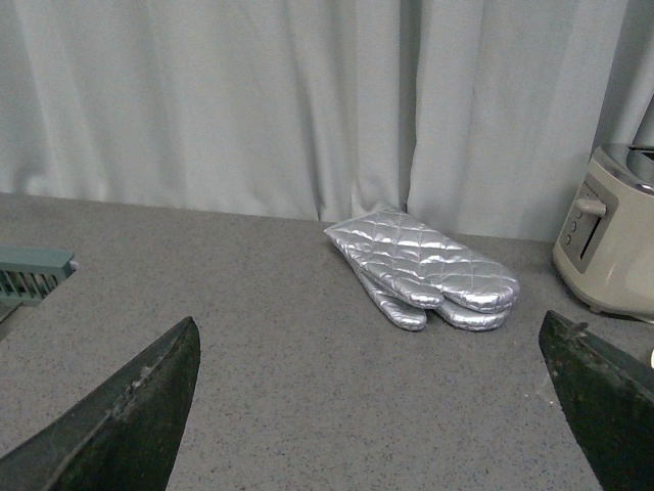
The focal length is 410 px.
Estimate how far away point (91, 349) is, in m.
0.47
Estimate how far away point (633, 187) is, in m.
0.46
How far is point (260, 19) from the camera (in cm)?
56.4
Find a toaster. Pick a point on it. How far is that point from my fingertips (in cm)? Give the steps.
Where the fingertips would meet: at (367, 325), depth ≈ 10.2 cm
Toaster: at (605, 242), depth ≈ 49.4 cm
Ahead = object depth - fingertip depth = 49.4 - 10.2 = 39.2 cm
Right of the fingertips ≈ 33.1 cm
Down from the fingertips ≈ -2.9 cm
Distance = √(ahead² + right² + down²) = √(39.2² + 33.1² + (-2.9)²) = 51.4 cm
